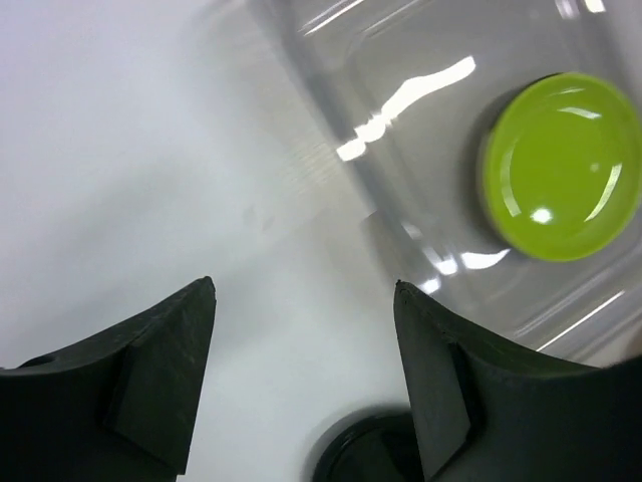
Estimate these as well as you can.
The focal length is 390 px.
Operator: Estimate depth: the plastic bin near x=421, y=151. I need it in mm. Just the number.
Robot: 321
Operator: What distance is the black plate near x=363, y=451 from the camera at, in mm? Just the number.
Robot: 346
Operator: dist the plastic bin near x=421, y=151 to point x=202, y=439, in mm? Just the number.
Robot: 302
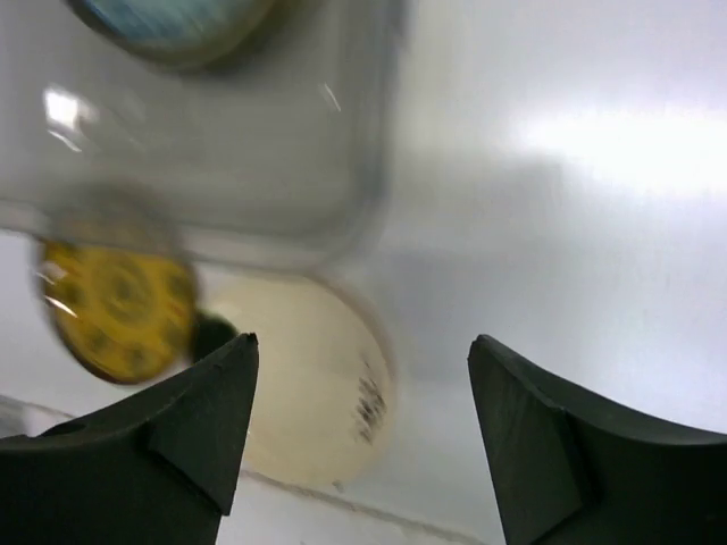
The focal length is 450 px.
Operator: Estimate depth: point x=139, y=273. I need it in mm. Just the number.
Robot: 337
Operator: What distance is point x=379, y=425 from the camera at, in mm? Just the number.
Robot: 291
Operator: dist point x=573, y=466 to the cream plate near x=308, y=387, in mm? Just the number.
Robot: 248
